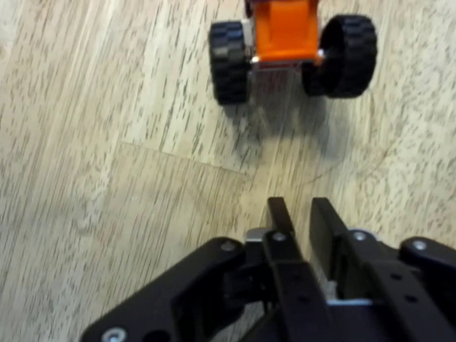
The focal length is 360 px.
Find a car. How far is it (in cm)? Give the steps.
Pixel: (274, 40)
Edges: (209, 54), (376, 44)
Size in pixels = sqrt((376 - 209)^2 + (54 - 44)^2) = 167 px
Physical size: about 5.6 cm
Depth = focal length * physical size / size in pixels = 360 * 5.6 / 167 = 12.1 cm
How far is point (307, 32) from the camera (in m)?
0.115
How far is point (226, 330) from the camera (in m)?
0.174
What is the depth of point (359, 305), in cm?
9.5
